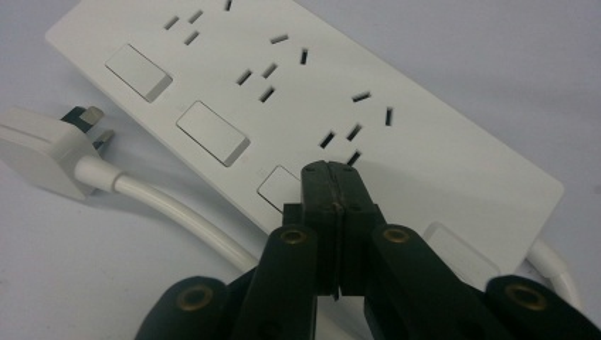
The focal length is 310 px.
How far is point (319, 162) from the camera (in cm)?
11.6
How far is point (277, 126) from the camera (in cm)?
12.3
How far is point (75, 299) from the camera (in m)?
0.132
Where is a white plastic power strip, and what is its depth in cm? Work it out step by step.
Pixel: (298, 92)
Edge pixels: (265, 231), (380, 60)
Apparent size = √((380 - 265)² + (231 - 60)²) = 206 px
Actual size ≈ 8.5 cm
Depth = focal length · actual size / apparent size = 310 · 8.5 / 206 = 12.8 cm
